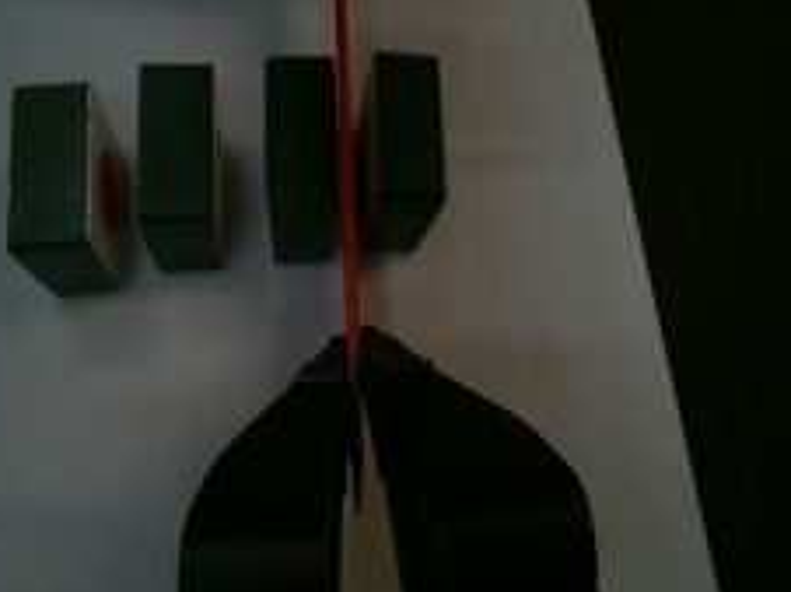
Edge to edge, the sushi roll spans two centimetres.
